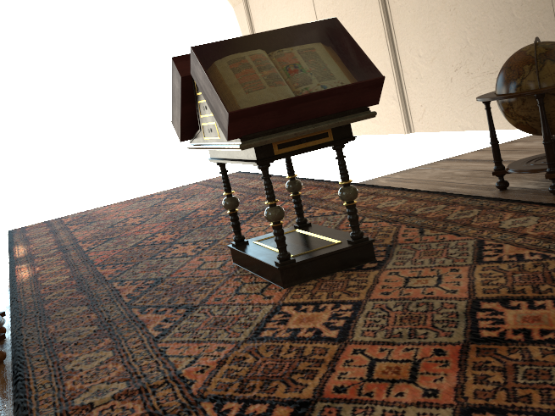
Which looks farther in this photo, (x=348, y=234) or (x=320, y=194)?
(x=320, y=194)

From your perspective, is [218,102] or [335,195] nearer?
[218,102]

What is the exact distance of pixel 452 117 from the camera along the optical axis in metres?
13.9

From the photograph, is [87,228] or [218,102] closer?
[218,102]

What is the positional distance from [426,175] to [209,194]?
161 inches

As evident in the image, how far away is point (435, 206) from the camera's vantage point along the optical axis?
7.58 meters

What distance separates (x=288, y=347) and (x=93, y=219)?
28.1 feet

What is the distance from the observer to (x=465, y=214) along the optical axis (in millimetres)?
6940

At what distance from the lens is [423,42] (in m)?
14.1

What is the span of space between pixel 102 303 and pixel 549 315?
3.81 metres

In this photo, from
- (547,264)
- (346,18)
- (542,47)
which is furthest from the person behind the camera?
(346,18)

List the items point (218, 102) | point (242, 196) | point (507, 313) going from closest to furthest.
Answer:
point (507, 313), point (218, 102), point (242, 196)

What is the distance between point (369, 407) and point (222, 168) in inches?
143

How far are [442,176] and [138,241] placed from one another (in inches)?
151

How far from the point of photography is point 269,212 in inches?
224

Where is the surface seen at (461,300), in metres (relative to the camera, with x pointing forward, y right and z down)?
(4.68, 1.12, 0.56)

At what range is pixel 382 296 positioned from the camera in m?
5.06

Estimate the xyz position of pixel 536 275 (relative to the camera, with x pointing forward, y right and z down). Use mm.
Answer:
(4832, 1617, 421)

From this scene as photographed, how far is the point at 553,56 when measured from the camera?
7.04m

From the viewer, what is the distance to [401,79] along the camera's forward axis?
15177 millimetres

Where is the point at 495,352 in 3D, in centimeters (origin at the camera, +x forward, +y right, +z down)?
(382, 107, 71)

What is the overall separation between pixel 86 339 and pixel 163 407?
1775 millimetres

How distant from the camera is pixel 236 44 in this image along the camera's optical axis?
5726 millimetres
